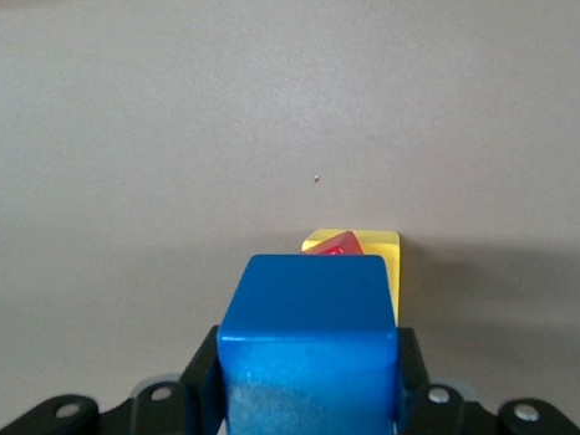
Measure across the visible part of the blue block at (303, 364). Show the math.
Actual size: about 5.0 cm
Edges: (220, 364), (396, 364)
Size in pixels = 396 - 220 = 176 px
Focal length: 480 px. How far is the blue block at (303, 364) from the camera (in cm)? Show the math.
Distance = focal length * actual size / size in pixels = 480 * 5.0 / 176 = 13.6 cm
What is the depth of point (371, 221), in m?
0.29
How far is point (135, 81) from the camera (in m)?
0.30
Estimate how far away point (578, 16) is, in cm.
27.2
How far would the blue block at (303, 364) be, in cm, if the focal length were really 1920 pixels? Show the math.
Distance = focal length * actual size / size in pixels = 1920 * 5.0 / 176 = 54.5 cm
